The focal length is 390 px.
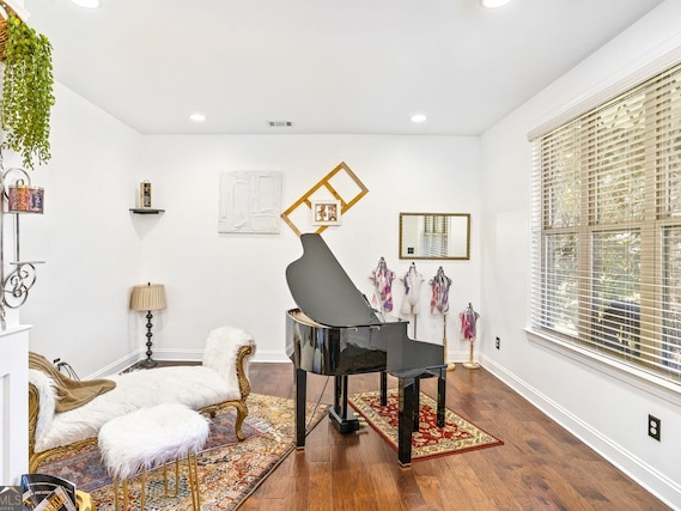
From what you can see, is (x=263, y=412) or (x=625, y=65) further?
(x=263, y=412)

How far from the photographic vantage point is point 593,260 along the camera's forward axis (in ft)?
9.34

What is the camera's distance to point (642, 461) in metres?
2.30

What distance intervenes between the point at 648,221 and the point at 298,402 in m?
2.38

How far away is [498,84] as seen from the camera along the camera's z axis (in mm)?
3213

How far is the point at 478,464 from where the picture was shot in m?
2.47

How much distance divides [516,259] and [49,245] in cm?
409

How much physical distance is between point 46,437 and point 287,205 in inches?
126

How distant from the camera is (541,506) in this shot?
6.79 feet

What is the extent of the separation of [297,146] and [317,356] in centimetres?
297

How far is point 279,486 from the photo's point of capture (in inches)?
86.3

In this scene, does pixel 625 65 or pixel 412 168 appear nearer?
pixel 625 65

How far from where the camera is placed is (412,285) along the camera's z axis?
4.53 meters

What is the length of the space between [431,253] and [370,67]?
242 centimetres

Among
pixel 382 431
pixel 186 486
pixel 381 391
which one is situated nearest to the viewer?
pixel 186 486

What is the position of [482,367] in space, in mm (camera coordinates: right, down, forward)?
(1620, 1284, 4522)

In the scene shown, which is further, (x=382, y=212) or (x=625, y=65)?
(x=382, y=212)

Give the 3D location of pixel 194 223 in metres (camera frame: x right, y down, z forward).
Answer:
(-1.73, -0.38, 4.60)

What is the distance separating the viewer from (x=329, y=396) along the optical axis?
11.9ft

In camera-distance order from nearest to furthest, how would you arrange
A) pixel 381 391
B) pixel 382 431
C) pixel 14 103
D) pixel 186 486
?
pixel 14 103, pixel 186 486, pixel 382 431, pixel 381 391

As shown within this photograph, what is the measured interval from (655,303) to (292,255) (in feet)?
10.9

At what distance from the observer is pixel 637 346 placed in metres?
2.39

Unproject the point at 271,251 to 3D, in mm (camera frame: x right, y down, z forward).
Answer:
(-825, -42, 4624)
